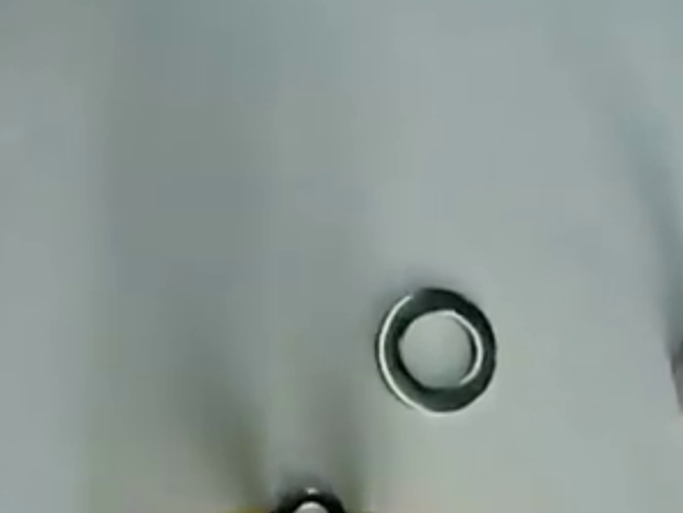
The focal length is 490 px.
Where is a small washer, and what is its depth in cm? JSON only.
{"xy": [426, 302], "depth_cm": 13.1}
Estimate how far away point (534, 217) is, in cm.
13.9
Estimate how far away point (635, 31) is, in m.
0.17
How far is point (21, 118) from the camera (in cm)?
15.0
